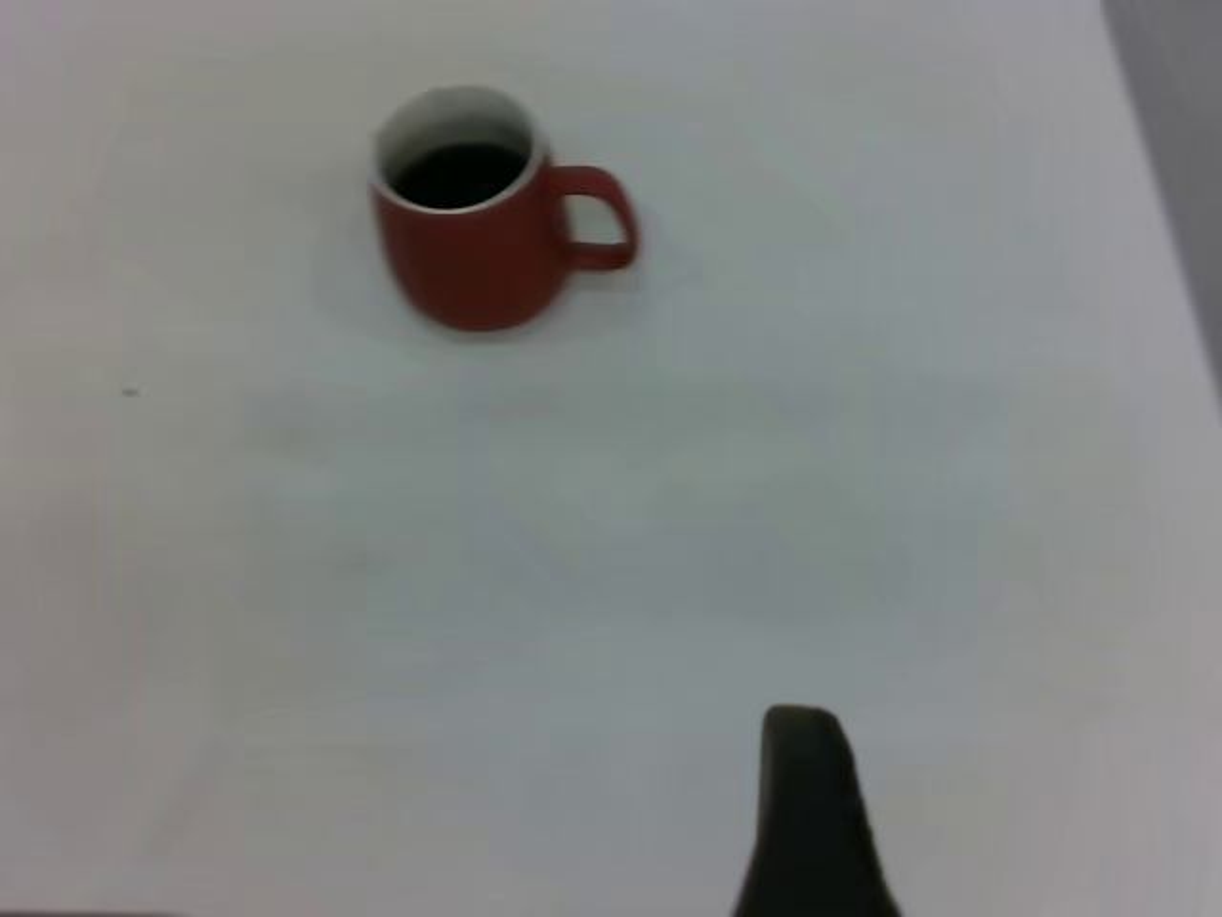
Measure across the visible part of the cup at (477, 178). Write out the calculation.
Physical size: about 10.6 cm
Edges: (430, 92), (547, 304)
Size in pixels = sqrt((547 - 430)^2 + (304 - 92)^2) = 242 px
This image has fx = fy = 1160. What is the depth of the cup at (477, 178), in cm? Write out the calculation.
Distance = focal length * physical size / size in pixels = 1160 * 10.6 / 242 = 50.8 cm
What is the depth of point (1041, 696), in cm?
42.1
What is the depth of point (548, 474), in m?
0.474
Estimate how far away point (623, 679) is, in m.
0.432
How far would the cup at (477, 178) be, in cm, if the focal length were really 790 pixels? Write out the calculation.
Distance = focal length * physical size / size in pixels = 790 * 10.6 / 242 = 34.6 cm
